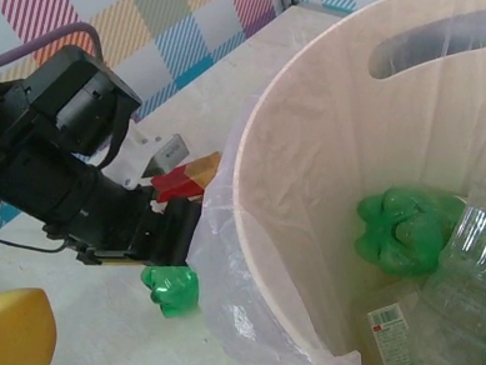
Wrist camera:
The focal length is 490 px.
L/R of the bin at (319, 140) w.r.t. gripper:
Right
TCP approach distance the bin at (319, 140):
19.6 cm
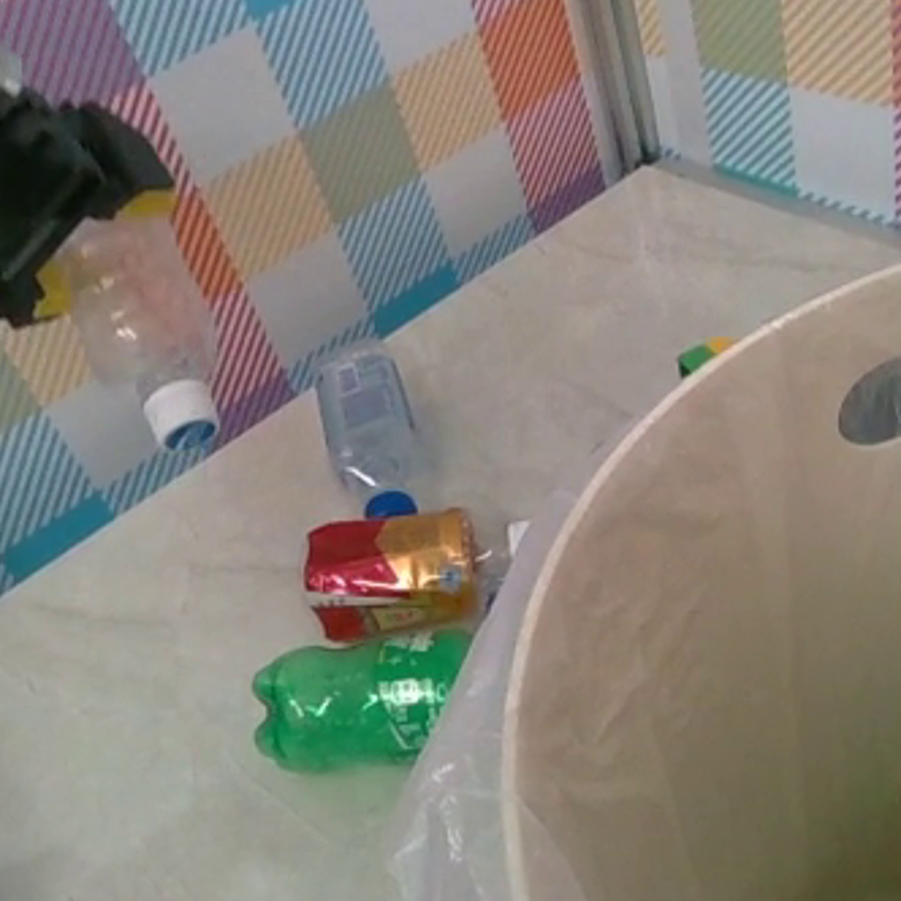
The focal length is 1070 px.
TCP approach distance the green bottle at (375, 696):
31.4 cm
